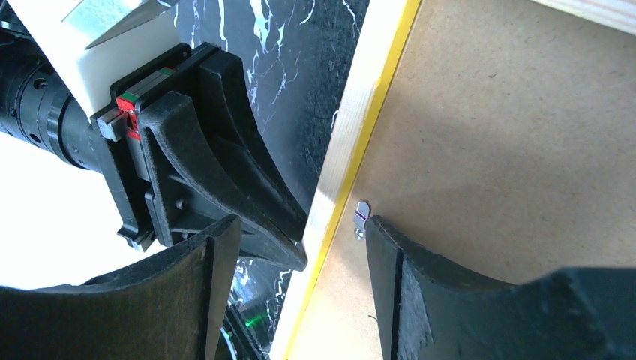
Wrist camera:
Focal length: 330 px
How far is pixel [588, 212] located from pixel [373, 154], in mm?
76 mm
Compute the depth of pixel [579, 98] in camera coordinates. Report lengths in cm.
8.4 cm
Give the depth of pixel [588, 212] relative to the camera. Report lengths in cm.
8.9 cm
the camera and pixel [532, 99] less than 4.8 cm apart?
no
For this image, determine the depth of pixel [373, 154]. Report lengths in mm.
142 mm
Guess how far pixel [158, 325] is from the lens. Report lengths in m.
0.071 m
